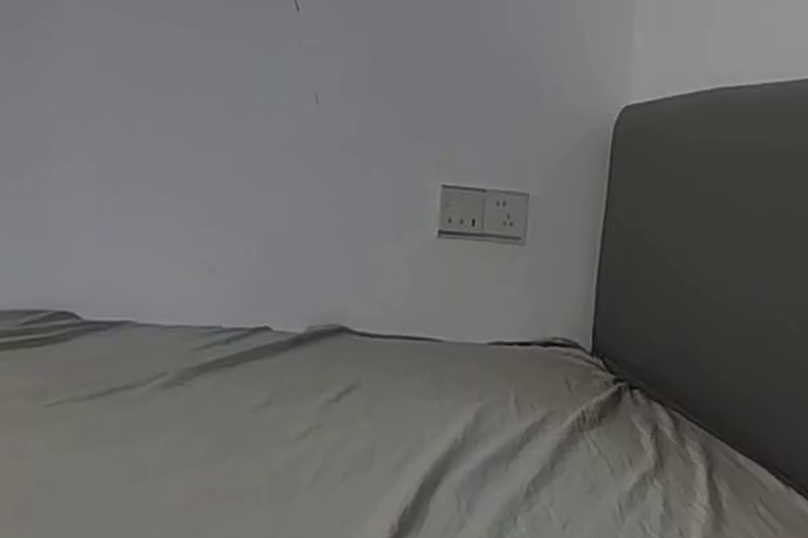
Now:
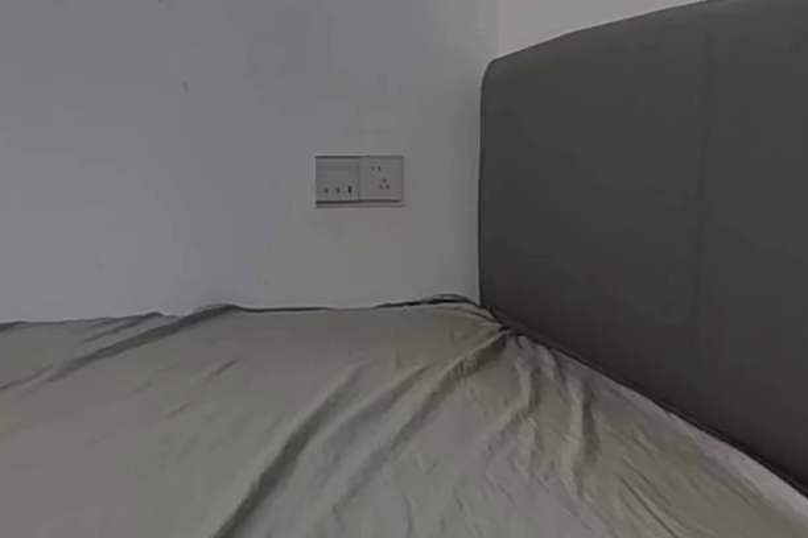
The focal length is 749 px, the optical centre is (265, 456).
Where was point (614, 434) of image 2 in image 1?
[738, 506]
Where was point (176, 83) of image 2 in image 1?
[309, 97]
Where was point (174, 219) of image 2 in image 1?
[295, 235]
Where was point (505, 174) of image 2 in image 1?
[632, 224]
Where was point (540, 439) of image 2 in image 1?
[668, 505]
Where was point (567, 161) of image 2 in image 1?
[702, 220]
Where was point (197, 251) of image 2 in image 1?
[314, 269]
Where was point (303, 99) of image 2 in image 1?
[435, 127]
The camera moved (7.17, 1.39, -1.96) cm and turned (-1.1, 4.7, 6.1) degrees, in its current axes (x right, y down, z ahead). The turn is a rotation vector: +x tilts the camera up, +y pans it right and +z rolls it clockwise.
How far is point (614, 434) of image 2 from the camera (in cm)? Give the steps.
Same point in image 1: (738, 506)
Lens distortion: too large to triangulate
Estimated depth ≈ 78.5 cm
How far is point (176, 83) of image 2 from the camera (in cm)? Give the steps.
Same point in image 1: (309, 97)
Lens distortion: too large to triangulate
Estimated depth ≈ 130.6 cm
